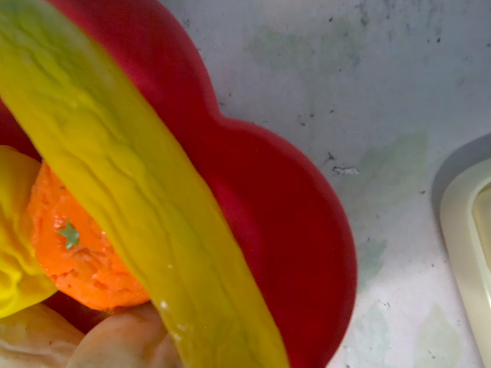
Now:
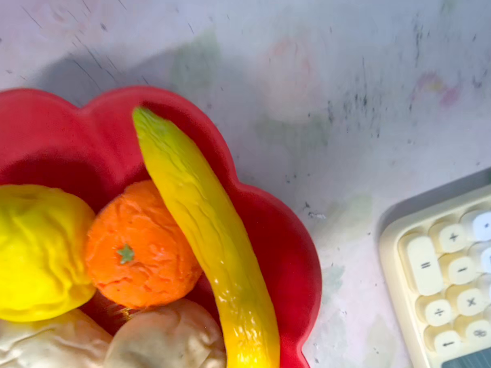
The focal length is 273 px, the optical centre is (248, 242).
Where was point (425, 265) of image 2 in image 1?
out of view
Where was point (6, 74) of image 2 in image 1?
out of view
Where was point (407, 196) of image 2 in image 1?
[484, 133]
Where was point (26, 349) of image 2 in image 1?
out of view
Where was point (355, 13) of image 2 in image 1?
out of view
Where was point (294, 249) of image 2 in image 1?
[311, 212]
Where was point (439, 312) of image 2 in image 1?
out of view
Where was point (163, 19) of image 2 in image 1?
out of view
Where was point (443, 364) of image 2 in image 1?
out of view
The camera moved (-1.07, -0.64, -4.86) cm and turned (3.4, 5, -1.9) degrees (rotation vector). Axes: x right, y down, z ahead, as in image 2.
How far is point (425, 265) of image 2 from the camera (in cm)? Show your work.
In image 1: out of view, so can't triangulate
Depth by eye ≈ 15.9 cm
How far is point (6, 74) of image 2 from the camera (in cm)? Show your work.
In image 1: out of view, so can't triangulate
Depth by eye ≈ 18.8 cm
